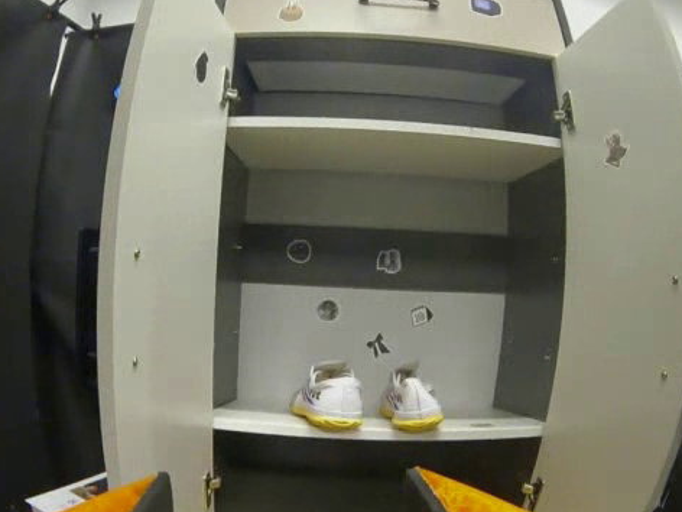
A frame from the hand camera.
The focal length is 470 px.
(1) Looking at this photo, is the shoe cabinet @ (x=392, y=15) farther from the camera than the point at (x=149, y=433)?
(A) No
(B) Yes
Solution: (B) Yes
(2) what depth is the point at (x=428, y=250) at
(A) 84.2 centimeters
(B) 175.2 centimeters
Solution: (A) 84.2 centimeters
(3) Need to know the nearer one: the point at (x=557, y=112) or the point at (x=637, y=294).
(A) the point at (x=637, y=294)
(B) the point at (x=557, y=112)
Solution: (A) the point at (x=637, y=294)
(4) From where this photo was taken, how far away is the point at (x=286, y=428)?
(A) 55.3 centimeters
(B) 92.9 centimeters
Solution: (A) 55.3 centimeters
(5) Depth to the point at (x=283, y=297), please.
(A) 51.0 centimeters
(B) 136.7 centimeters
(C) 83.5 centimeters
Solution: (C) 83.5 centimeters
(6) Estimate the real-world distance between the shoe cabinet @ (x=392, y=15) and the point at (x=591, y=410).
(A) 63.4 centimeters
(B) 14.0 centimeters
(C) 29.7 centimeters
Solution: (A) 63.4 centimeters
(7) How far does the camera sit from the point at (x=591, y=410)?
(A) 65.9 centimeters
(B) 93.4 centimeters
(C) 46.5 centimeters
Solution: (C) 46.5 centimeters
